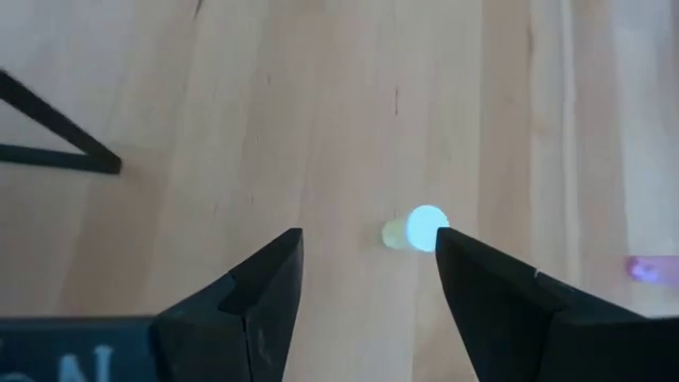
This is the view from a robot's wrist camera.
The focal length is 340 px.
(1) Which way would a fan aimed from the white cap at (416,230) at the pink bottle at (644,270) push the air, right or left as seen by the camera? Answer in JSON.
Solution: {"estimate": "right"}
(2) Is it false or true that the pink bottle at (644,270) lies on the side of the white cap at (416,230) opposite the right? Answer in JSON.
Solution: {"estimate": "false"}
